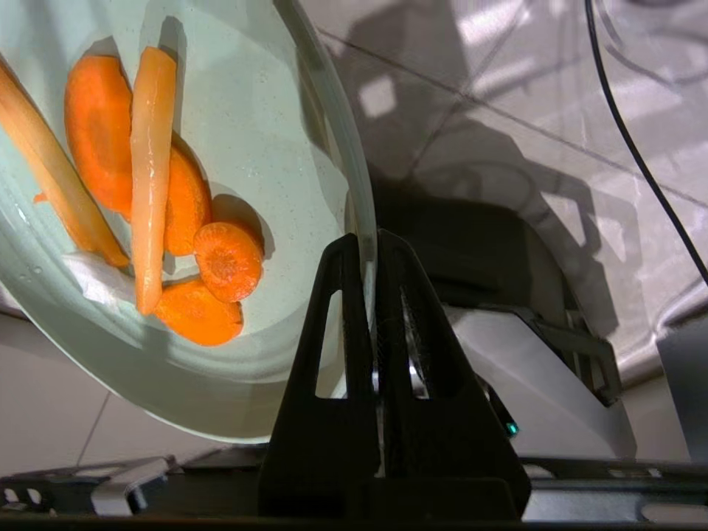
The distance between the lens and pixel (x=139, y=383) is nineteen centimetres.
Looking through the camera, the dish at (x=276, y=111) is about thirteen centimetres away.
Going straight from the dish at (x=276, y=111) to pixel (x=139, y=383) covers thirteen centimetres.
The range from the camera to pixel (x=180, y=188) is fourteen centimetres.
